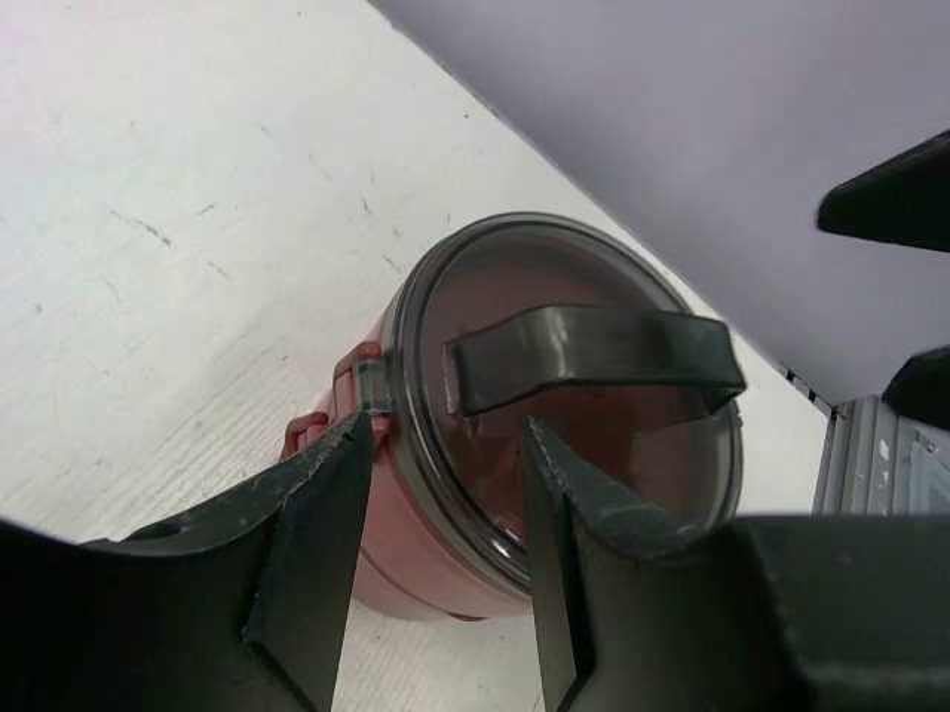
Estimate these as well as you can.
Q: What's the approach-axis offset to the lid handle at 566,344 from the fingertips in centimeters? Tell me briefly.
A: The approach-axis offset between the TCP and the lid handle at 566,344 is 2.5 cm.
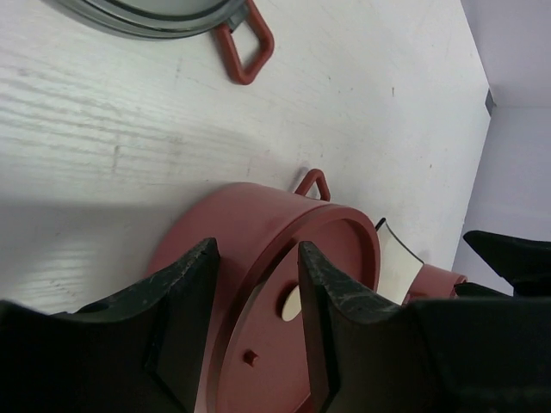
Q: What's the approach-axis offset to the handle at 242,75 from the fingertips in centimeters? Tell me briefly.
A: The approach-axis offset between the TCP and the handle at 242,75 is 9.6 cm.
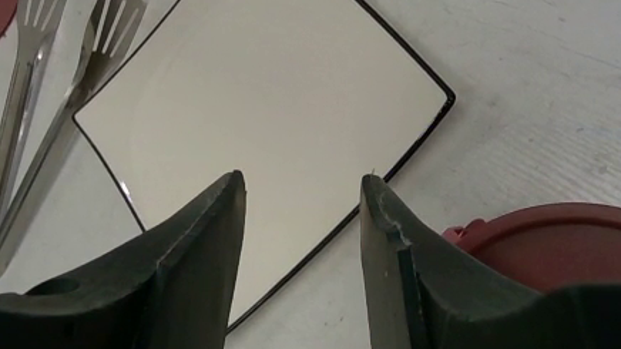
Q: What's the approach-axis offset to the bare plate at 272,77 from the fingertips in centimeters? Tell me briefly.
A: The approach-axis offset between the TCP and the bare plate at 272,77 is 17.3 cm.
